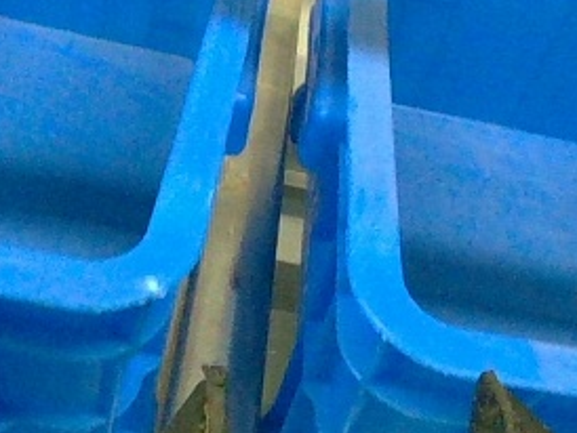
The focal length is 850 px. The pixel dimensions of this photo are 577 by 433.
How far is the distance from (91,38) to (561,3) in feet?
0.896

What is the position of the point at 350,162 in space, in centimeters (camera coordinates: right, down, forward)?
(1.8, -1.6, 25.3)

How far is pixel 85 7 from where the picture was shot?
50.0cm

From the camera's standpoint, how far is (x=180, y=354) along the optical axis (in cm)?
37.7

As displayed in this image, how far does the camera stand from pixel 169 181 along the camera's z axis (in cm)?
23.1

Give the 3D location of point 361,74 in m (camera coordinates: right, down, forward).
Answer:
(0.025, -0.048, 0.290)

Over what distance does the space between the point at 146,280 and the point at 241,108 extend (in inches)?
4.44

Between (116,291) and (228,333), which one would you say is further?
(228,333)

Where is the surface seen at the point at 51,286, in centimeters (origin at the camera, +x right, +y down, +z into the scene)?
(-5.5, 1.7, 19.7)

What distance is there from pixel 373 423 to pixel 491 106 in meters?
0.333

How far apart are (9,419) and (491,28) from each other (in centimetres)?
35.9

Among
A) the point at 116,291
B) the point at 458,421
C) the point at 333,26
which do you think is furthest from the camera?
the point at 333,26

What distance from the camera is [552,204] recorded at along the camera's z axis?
0.517 m

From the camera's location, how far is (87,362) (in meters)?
0.228

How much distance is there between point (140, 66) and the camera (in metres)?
0.507

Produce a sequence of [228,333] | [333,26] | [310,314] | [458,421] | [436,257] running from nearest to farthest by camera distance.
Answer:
[458,421]
[310,314]
[333,26]
[228,333]
[436,257]

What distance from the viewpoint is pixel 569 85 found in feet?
1.714

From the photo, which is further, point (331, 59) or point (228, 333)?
point (228, 333)

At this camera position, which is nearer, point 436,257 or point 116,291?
point 116,291

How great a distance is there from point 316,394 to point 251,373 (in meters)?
0.102

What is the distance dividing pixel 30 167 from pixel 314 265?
21.6 cm

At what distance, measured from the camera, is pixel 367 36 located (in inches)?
12.16

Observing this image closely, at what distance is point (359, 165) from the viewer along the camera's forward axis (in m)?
0.254
